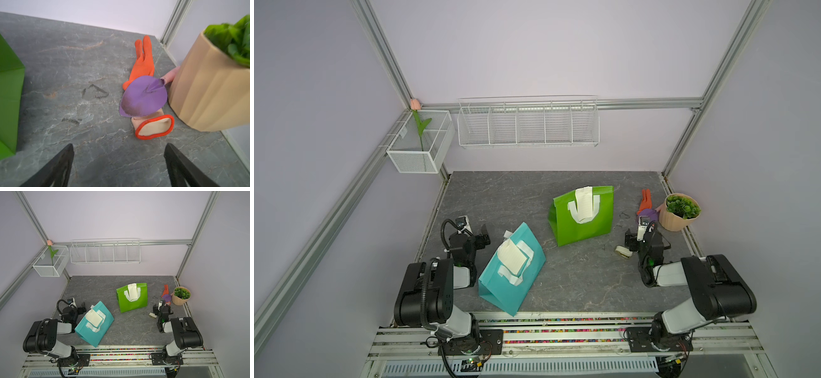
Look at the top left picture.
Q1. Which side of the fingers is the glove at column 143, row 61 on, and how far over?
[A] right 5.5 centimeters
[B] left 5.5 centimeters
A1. A

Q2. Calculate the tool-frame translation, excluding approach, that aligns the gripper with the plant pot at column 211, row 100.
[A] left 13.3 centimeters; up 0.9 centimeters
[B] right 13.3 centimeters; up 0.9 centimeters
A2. B

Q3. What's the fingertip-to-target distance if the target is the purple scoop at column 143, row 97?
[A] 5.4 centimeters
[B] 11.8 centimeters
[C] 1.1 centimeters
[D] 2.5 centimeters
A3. B

